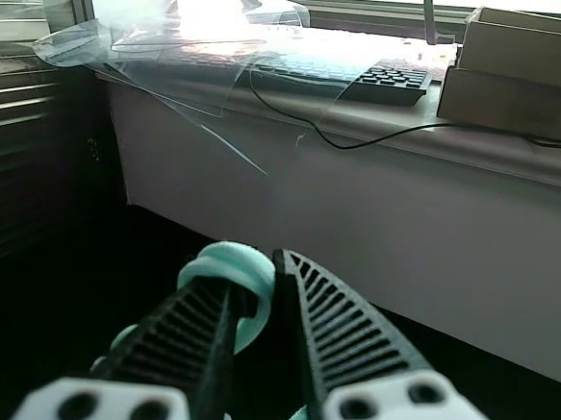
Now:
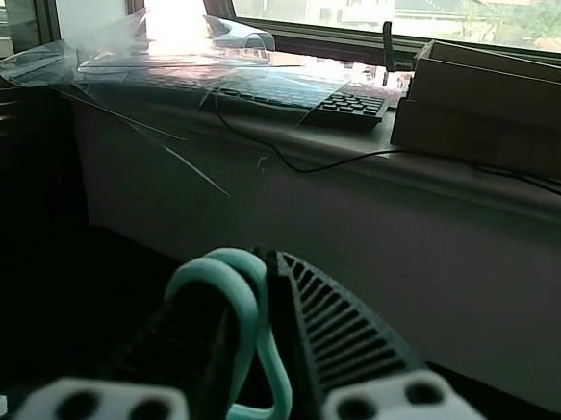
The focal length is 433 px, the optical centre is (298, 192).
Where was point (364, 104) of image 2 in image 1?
[406, 76]
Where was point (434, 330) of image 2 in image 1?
[481, 315]
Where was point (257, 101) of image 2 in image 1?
[293, 76]
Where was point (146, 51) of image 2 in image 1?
[178, 28]
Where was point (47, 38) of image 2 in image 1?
[81, 18]
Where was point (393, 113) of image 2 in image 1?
[437, 86]
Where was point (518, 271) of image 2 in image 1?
out of view
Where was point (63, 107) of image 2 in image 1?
[100, 88]
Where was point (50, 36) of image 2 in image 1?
[84, 16]
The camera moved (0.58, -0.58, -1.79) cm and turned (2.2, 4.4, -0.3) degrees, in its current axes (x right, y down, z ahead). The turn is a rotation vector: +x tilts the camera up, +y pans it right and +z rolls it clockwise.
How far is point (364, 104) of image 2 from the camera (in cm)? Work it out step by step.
Match in image 1: (406, 76)
Lens distortion: small
Without the rotation = (406, 76) rotated by (-2.2, -4.4, 0.3) degrees = (371, 96)
Parallax in y = 96 - 104 = -8 px, too small to triangulate
Estimated depth ~ 53.5 cm
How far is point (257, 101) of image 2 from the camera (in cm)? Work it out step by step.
Match in image 1: (293, 76)
Lens distortion: small
Without the rotation = (293, 76) rotated by (-2.2, -4.4, 0.3) degrees = (260, 93)
Parallax in y = 93 - 101 = -8 px, too small to triangulate
Estimated depth ~ 49.6 cm
